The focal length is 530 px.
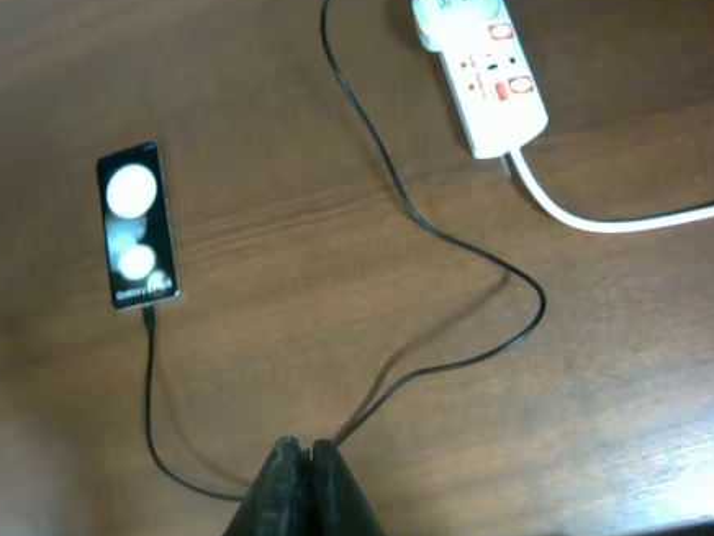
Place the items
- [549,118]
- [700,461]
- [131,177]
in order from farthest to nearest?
[131,177] > [549,118] > [700,461]

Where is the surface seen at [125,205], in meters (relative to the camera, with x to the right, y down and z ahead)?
(-0.236, -0.063, 0.520)

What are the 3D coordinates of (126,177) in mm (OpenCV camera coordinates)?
(-237, -93, 526)

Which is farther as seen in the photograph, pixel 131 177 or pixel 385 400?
pixel 131 177

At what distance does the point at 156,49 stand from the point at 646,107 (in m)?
0.482

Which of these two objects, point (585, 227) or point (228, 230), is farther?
point (228, 230)

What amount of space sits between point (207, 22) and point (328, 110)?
0.581 ft

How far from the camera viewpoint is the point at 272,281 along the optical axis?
1.612 ft

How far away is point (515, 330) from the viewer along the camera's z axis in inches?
17.99

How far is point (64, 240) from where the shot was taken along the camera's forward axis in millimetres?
529

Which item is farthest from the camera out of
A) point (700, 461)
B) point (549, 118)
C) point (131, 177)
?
point (131, 177)

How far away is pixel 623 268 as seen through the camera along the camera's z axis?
45.6 centimetres

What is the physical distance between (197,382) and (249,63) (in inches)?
12.79

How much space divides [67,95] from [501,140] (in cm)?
46.3

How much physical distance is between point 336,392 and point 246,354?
0.294 ft

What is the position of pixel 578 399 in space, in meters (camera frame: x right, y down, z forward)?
(0.176, 0.105, 0.441)

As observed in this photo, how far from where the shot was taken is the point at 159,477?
47.0 centimetres

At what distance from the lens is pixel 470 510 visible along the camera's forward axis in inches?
17.14

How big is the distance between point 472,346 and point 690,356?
164 mm

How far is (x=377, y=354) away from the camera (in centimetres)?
46.7

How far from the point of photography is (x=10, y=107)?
572mm

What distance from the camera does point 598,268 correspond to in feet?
1.503

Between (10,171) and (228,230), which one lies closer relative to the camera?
(228,230)
